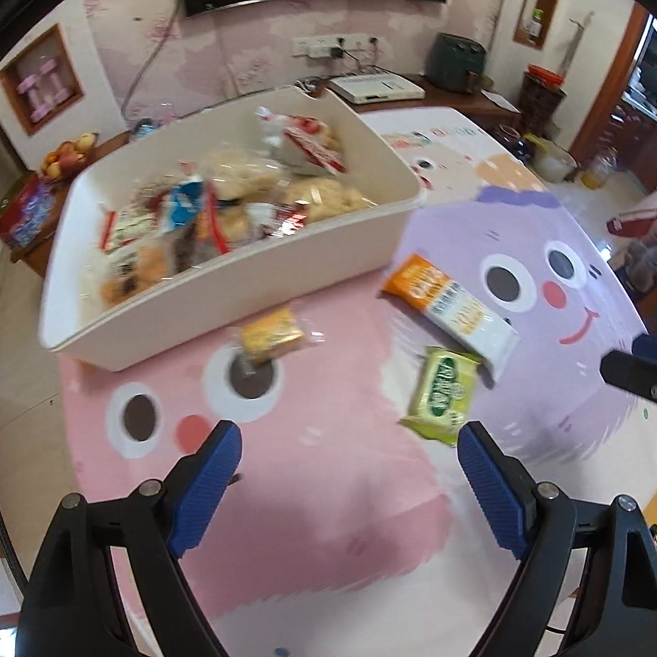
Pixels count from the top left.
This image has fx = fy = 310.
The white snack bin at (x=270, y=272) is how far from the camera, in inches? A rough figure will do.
8 inches
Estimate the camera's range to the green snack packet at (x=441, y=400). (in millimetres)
215 millimetres
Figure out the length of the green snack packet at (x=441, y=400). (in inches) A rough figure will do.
3 inches
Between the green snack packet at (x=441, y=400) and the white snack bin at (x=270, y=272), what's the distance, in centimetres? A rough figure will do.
15 centimetres
